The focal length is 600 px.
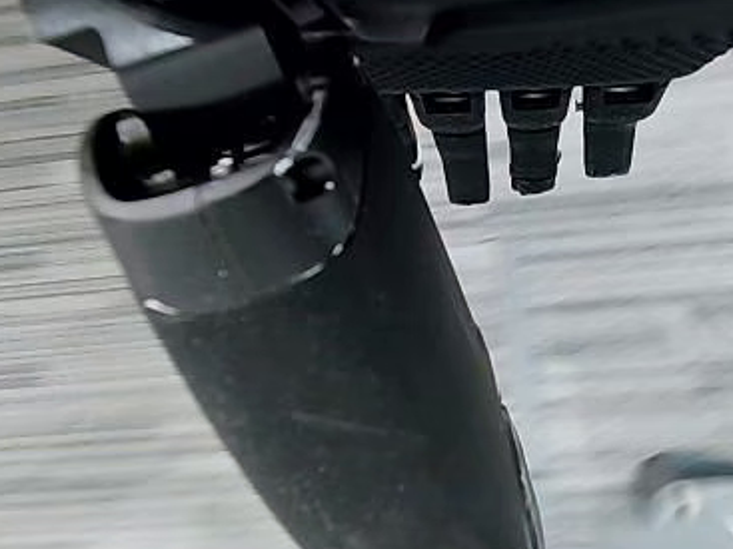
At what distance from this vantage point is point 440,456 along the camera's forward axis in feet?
0.289

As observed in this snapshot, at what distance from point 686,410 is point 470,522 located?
1.721ft

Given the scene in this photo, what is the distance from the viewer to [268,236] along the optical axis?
6.7 centimetres

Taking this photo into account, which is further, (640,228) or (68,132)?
(68,132)

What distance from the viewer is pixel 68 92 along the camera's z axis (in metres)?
0.831

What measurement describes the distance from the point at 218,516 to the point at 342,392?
63.7cm

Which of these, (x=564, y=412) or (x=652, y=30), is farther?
(x=564, y=412)

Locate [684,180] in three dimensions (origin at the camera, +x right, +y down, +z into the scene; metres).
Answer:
(0.324, -0.095, 0.575)

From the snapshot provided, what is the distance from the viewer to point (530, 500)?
0.378ft

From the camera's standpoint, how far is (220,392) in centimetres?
8.1

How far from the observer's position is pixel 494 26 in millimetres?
62

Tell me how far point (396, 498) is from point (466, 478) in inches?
0.44

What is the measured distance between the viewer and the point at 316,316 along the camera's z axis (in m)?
0.072

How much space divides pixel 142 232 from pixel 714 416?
1.920ft

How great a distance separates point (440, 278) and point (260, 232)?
0.027 metres

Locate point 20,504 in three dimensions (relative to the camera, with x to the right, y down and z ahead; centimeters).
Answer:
(-35.5, 23.8, 72.4)

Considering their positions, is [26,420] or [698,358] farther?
[26,420]

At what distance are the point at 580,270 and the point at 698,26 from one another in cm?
55.7

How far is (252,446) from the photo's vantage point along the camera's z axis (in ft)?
0.284

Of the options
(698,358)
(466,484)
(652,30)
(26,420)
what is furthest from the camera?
(26,420)

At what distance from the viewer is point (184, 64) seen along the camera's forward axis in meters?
0.065

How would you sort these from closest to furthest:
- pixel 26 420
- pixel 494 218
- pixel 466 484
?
1. pixel 466 484
2. pixel 494 218
3. pixel 26 420

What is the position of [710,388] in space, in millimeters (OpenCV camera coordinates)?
(318, 107, 530)
